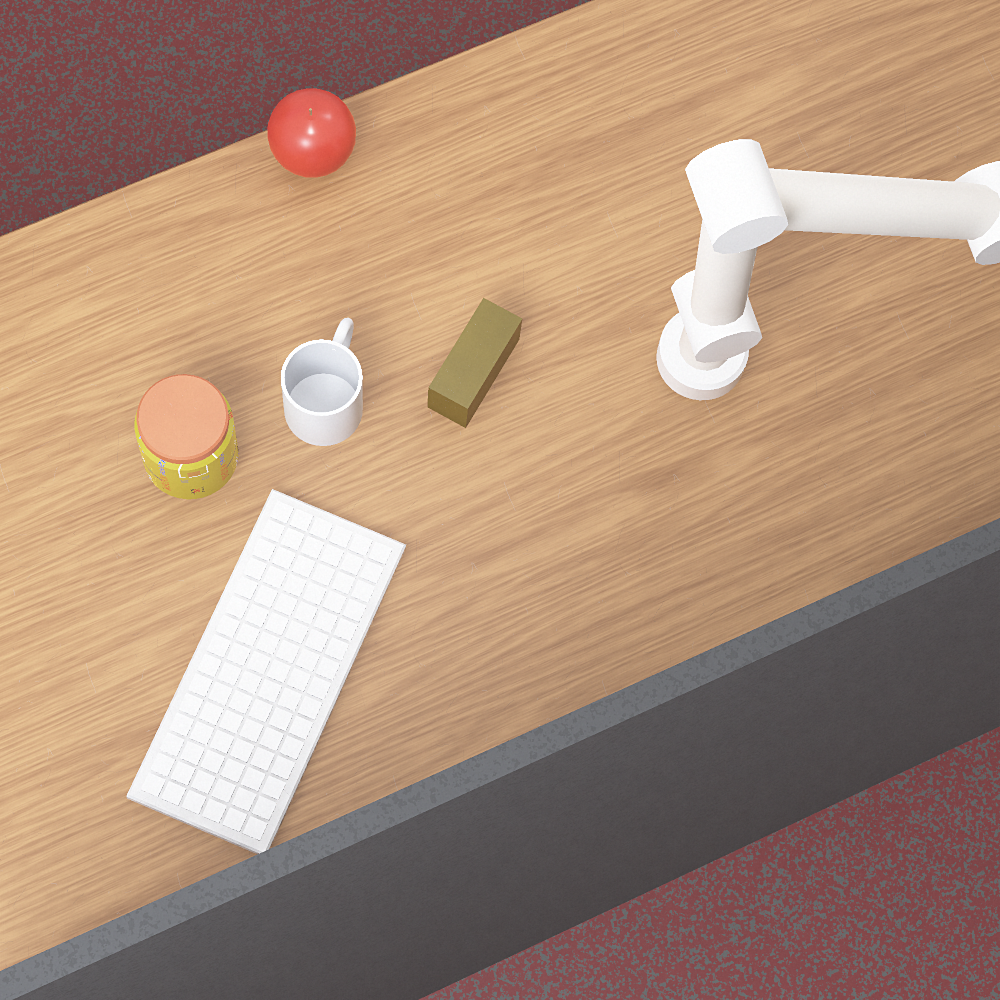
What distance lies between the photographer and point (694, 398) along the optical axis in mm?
2246

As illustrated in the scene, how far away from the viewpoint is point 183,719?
83.52 inches

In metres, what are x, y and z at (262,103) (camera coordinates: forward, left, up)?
(3.009, 0.290, 0.483)

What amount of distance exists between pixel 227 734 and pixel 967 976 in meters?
1.016

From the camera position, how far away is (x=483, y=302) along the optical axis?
2.217m

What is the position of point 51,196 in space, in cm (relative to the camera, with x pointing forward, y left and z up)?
(295.8, 53.8, 36.4)

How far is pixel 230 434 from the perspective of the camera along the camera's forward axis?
2.129m

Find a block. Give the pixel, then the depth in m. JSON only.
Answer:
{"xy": [474, 362], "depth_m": 2.199}

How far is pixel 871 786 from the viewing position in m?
2.781

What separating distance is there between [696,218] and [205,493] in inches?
20.79

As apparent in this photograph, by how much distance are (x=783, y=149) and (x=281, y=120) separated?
0.476 meters

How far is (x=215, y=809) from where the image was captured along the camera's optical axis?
2.099 metres

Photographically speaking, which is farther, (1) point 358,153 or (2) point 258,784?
(1) point 358,153

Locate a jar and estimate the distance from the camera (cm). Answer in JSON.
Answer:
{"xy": [186, 436], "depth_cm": 210.7}

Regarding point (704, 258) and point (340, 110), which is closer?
point (704, 258)

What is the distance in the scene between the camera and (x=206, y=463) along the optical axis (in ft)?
6.955

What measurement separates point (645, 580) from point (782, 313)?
0.290m

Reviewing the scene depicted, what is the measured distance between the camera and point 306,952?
1965 mm

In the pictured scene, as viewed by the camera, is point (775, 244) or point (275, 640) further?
point (775, 244)
